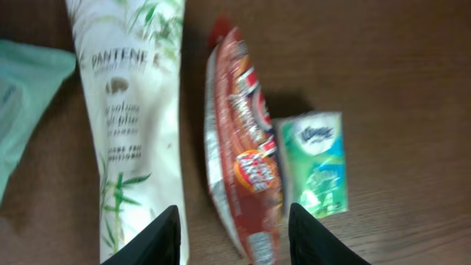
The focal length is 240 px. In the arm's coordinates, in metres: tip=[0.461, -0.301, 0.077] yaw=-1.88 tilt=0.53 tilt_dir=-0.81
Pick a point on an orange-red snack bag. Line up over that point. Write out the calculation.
Orange-red snack bag: pixel (244, 181)
Going straight down, the gripper lands at: (206, 182)
Offset right in the picture ~ 0.024 m
Offset up in the picture ~ 0.003 m
Picture right, in the arm's axes = (cos(yaw), sin(yaw)) = (cos(-1.88), sin(-1.88)) = (-0.304, -0.953)
Picture up, in the arm's axes = (-sin(yaw), cos(yaw)) = (0.953, -0.304)
Move = offset right * picture right + offset up * picture up = 0.024 * (-0.304, -0.953) + 0.003 * (0.953, -0.304) = (-0.004, -0.024) m
Target = tip + move = (0.461, -0.301) + (-0.004, -0.024) = (0.457, -0.325) m
Distance to move = sqrt((-0.004)**2 + (-0.024)**2) = 0.024 m
Lined up before the move (within 0.02 m)? 0.024 >= 0.02, so no
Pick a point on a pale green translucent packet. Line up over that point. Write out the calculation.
Pale green translucent packet: pixel (310, 137)
Going straight down, the gripper lands at: (206, 182)
Offset right in the picture ~ 0.067 m
Offset up in the picture ~ 0.032 m
Picture right, in the arm's axes = (cos(yaw), sin(yaw)) = (cos(-1.88), sin(-1.88)) = (-0.304, -0.953)
Picture up, in the arm's axes = (-sin(yaw), cos(yaw)) = (0.953, -0.304)
Move = offset right * picture right + offset up * picture up = 0.067 * (-0.304, -0.953) + 0.032 * (0.953, -0.304) = (0.010, -0.074) m
Target = tip + move = (0.461, -0.301) + (0.010, -0.074) = (0.471, -0.375) m
Distance to move = sqrt(0.010**2 + (-0.074)**2) = 0.075 m
Lined up before the move (within 0.02 m)? 0.075 >= 0.02, so no
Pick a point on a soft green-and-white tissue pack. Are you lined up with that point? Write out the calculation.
Soft green-and-white tissue pack: pixel (37, 67)
Going straight down, the gripper lands at: (206, 182)
Offset right in the picture ~ -0.094 m
Offset up in the picture ~ 0.068 m
Picture right, in the arm's axes = (cos(yaw), sin(yaw)) = (cos(-1.88), sin(-1.88)) = (-0.304, -0.953)
Picture up, in the arm's axes = (-sin(yaw), cos(yaw)) = (0.953, -0.304)
Move = offset right * picture right + offset up * picture up = -0.094 * (-0.304, -0.953) + 0.068 * (0.953, -0.304) = (0.093, 0.069) m
Target = tip + move = (0.461, -0.301) + (0.093, 0.069) = (0.554, -0.232) m
Distance to move = sqrt(0.093**2 + 0.069**2) = 0.116 m
Lined up (within 0.02 m)? 0.116 >= 0.02, so no
